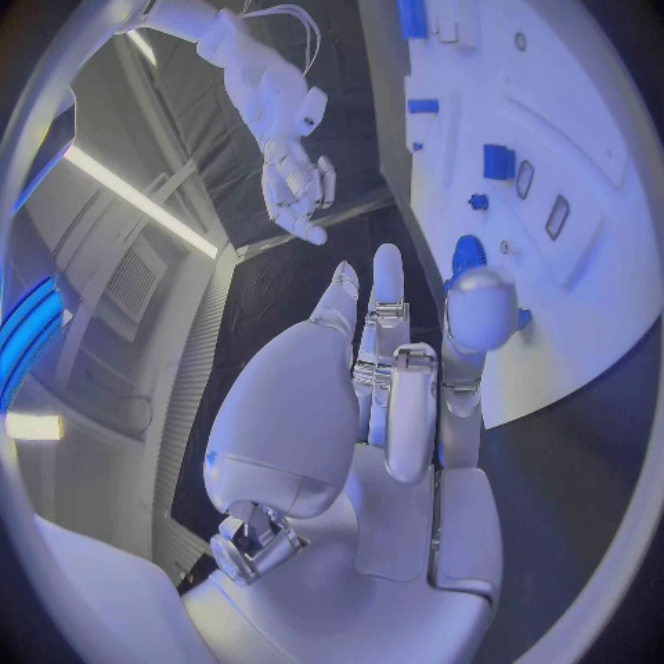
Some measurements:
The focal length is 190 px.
Operator: Work out how far the disc at (468, 255) is from the camera's viewpoint. [mm]
Robot: approximately 181 millimeters
Operator: What depth would a depth sensor at the camera report for point (444, 235), in mm?
Robot: approximately 262 millimeters
Operator: Estimate the distance from the camera to point (486, 381). [mm]
Robot: approximately 190 millimeters
Operator: Tell me the distance between point (363, 273) and point (217, 169). [mm]
Robot: approximately 1117 millimeters
